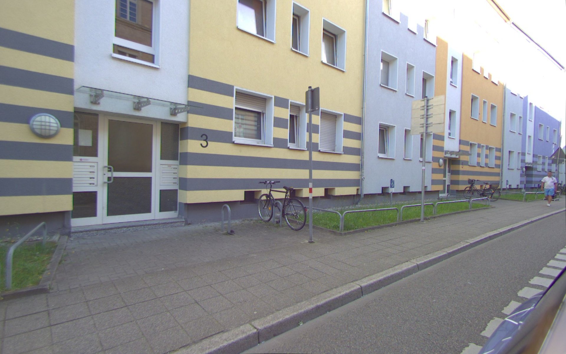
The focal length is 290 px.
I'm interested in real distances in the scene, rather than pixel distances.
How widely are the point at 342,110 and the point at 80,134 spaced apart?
7597 mm

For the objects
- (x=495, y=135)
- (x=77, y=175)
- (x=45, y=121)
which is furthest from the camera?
(x=495, y=135)

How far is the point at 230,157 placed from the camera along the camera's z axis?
23.8 feet

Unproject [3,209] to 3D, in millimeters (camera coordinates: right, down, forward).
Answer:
(-4290, 528, 4561)

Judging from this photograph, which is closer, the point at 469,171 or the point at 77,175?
the point at 77,175

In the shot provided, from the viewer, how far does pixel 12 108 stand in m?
4.60

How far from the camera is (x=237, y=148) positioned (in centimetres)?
737

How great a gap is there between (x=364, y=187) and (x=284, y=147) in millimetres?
4201

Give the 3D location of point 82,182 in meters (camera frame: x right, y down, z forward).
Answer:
(-3.77, 0.16, 5.61)

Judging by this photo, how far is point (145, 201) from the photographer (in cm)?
634

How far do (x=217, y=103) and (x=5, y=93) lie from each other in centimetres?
371

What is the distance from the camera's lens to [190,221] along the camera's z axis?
22.2 ft

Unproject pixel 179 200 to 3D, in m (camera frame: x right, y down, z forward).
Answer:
(-2.33, 0.61, 6.85)

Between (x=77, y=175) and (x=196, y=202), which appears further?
(x=196, y=202)

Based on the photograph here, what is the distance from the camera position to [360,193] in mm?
11220

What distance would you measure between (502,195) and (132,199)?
19.9 meters

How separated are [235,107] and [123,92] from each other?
9.41 feet

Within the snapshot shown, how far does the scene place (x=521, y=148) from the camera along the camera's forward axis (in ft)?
75.0

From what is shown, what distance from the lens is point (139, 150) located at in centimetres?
842

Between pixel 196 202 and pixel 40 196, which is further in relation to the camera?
pixel 196 202

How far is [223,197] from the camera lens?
715cm

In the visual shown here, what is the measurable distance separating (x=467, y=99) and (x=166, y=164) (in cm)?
1718

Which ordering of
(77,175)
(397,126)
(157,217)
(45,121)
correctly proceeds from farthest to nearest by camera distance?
(397,126)
(157,217)
(77,175)
(45,121)
